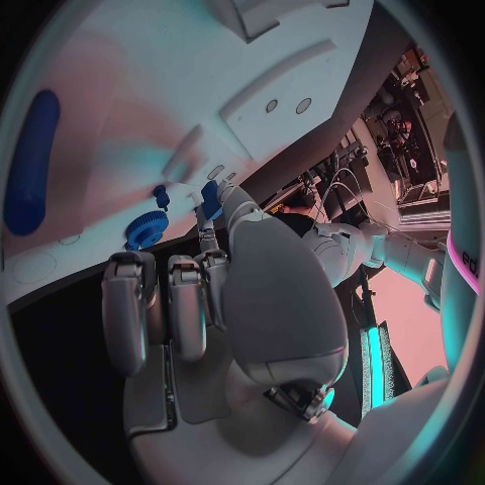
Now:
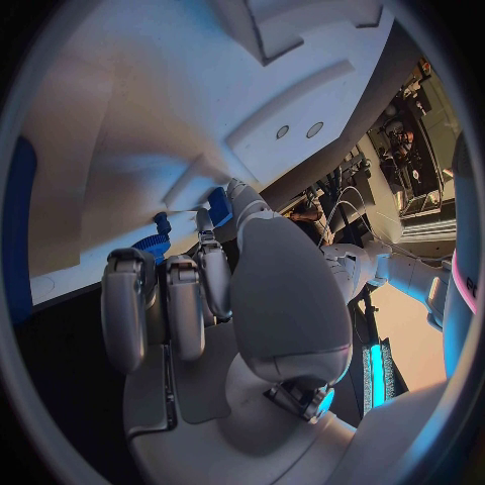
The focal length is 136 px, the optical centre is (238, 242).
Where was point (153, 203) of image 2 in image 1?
[152, 175]
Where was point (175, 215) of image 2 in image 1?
[173, 188]
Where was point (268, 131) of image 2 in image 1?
[258, 105]
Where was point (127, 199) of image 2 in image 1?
[130, 169]
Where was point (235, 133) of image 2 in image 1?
[228, 107]
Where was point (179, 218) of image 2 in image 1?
[177, 193]
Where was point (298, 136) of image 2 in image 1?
[288, 111]
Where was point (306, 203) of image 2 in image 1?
[303, 191]
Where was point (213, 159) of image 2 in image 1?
[208, 131]
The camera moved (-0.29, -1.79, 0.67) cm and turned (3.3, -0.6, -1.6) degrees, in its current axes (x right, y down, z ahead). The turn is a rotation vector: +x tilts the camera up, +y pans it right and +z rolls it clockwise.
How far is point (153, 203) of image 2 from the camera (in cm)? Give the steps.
Match in image 1: (152, 175)
Lens distortion: too large to triangulate
Estimated depth ≈ 9.9 cm
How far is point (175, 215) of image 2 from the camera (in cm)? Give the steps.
Match in image 1: (173, 188)
Lens distortion: too large to triangulate
Estimated depth ≈ 14.2 cm
